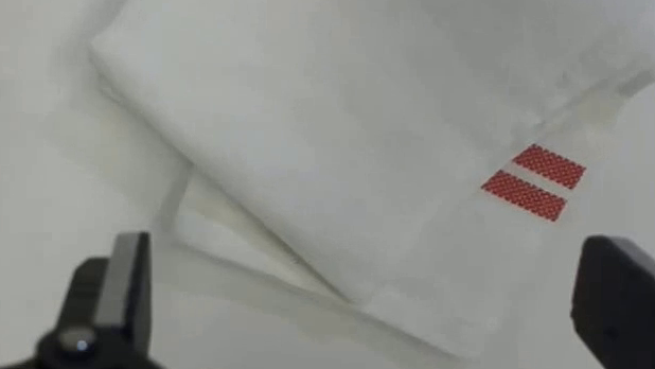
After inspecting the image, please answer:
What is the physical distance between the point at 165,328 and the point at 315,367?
66mm

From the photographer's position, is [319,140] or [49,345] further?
[319,140]

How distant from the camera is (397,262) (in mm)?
301

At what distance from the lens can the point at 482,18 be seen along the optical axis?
281mm

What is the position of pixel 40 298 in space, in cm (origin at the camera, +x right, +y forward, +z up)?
(-12.5, 32.8, -5.0)

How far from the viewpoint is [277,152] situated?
0.955 ft

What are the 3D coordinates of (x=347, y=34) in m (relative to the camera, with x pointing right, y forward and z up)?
(0.007, 0.288, 0.055)

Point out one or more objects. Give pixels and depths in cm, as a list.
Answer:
- folded white towel (360,24): 28.7 cm

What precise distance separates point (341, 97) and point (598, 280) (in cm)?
14.5

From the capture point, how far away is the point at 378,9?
28.6cm

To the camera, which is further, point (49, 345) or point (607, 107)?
point (607, 107)

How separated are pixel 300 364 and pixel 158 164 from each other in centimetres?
10.4

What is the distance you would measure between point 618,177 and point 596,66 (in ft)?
0.18

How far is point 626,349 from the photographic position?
6.02 inches

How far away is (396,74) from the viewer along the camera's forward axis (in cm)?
28.8

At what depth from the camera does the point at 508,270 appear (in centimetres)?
31.5

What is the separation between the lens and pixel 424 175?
295 millimetres

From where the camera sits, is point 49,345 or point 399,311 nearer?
point 49,345
